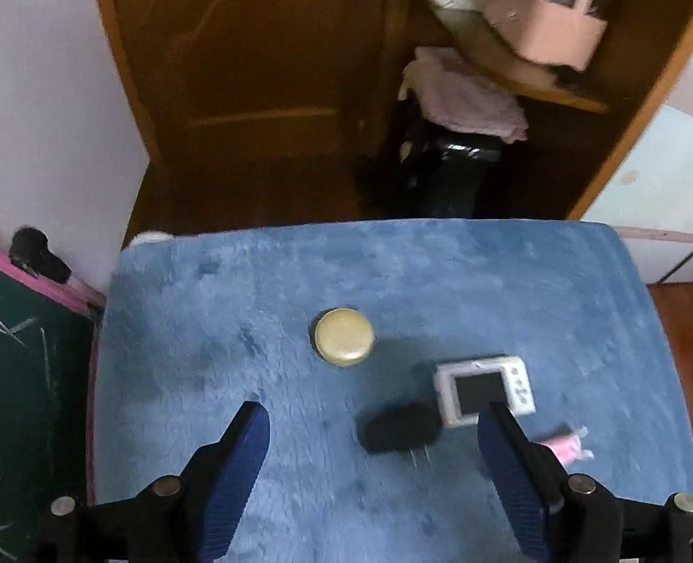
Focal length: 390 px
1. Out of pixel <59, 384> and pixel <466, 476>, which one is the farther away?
pixel <59, 384>
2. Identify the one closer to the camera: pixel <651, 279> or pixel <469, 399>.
pixel <469, 399>
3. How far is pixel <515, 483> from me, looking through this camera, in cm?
7.9
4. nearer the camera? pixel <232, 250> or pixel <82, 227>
pixel <232, 250>
